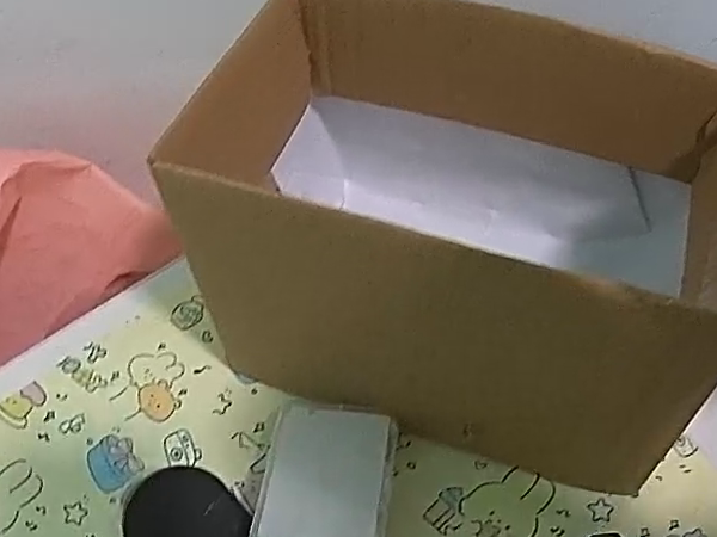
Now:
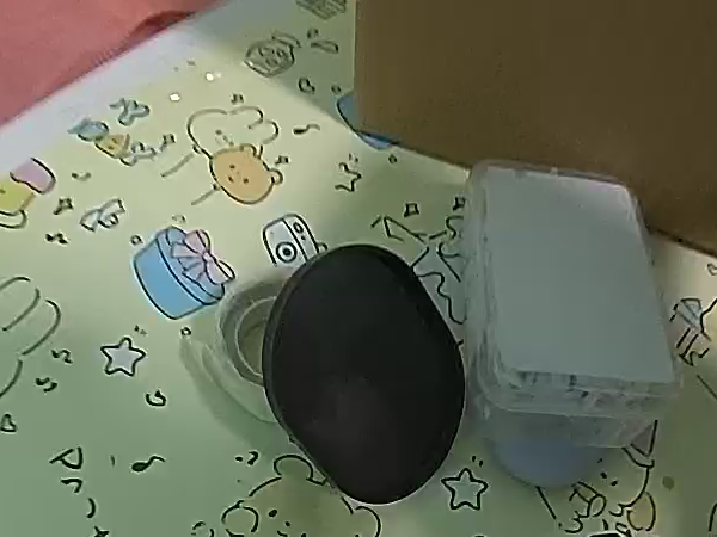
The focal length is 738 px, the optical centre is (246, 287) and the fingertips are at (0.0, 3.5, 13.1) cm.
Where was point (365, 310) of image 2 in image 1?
[191, 497]
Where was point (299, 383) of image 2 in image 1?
[156, 536]
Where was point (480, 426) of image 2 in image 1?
out of view
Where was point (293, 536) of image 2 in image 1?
out of view
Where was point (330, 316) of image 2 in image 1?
[175, 500]
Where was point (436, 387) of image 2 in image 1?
out of view
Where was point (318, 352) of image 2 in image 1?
[167, 520]
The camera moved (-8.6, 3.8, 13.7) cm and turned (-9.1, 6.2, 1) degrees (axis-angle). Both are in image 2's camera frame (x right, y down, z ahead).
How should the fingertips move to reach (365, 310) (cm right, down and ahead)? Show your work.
Same point in image 1: (191, 497)
Lens distortion: small
With the camera's turn undone = (191, 497) rotated by (9.1, -6.2, -1) degrees = (115, 378)
Shift in x = 115 - 365 = -250 px
Pixels from centre = 115 - 246 = -131 px
Depth = (focal length · move right - pixels from centre · move ahead) / shift = (738 · (-8.6) - (-131) · 13.7) / (-250) = (-6346.8 - (-1794.7)) / (-250) = -4552.1 / (-250) = 18.2 cm
Right of the camera = (x - centre x) · depth / focal length = (365 - 246) · 18.2 / 738 = 2.9 cm
Down from the camera = (y - centre y) · depth / focal length = (310 - 287) · 18.2 / 738 = 0.6 cm
From the fingertips = (right, down, depth) - fingertips = (2.9, 0.6, 18.2) - (0.0, 3.5, 13.1) = (2.9, -2.9, 5.1) cm
If I closed now, would that point be between the fingertips? no
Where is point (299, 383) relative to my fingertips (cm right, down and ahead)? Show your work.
Same point in image 1: (156, 536)
Lens distortion: small
With the camera's turn undone = (156, 536) rotated by (9.1, -6.2, -1) degrees = (82, 416)
Shift in x = 82 - 299 = -217 px
Pixels from centre = 82 - 246 = -164 px
Depth = (focal length · move right - pixels from centre · move ahead) / shift = (738 · (-8.6) - (-164) · 13.7) / (-217) = (-6346.8 - (-2246.8)) / (-217) = -4100 / (-217) = 18.9 cm
Right of the camera = (x - centre x) · depth / focal length = (299 - 246) · 18.9 / 738 = 1.4 cm
Down from the camera = (y - centre y) · depth / focal length = (383 - 287) · 18.9 / 738 = 2.5 cm
From the fingertips = (right, down, depth) - fingertips = (1.4, 2.5, 18.9) - (0.0, 3.5, 13.1) = (1.4, -1.0, 5.8) cm
If I closed now, would that point be between the fingertips? no
